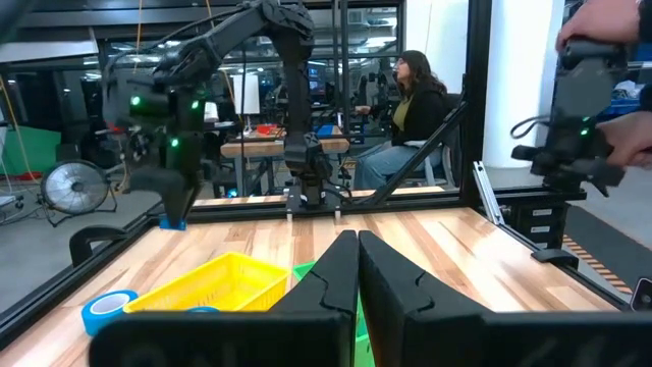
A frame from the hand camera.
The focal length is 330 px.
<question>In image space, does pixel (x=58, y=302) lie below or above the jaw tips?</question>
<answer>Pixel (x=58, y=302) appears below the jaw tips in the photo.</answer>
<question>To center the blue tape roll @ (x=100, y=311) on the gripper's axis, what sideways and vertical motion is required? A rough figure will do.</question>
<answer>The gripper should go 29 centimeters to the left and 22 centimeters down.</answer>
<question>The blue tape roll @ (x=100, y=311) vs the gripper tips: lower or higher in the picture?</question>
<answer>In the picture, the blue tape roll @ (x=100, y=311) appears lower than the gripper tips.</answer>
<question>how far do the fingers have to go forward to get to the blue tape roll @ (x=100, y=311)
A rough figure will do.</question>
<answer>About 22 centimeters.</answer>
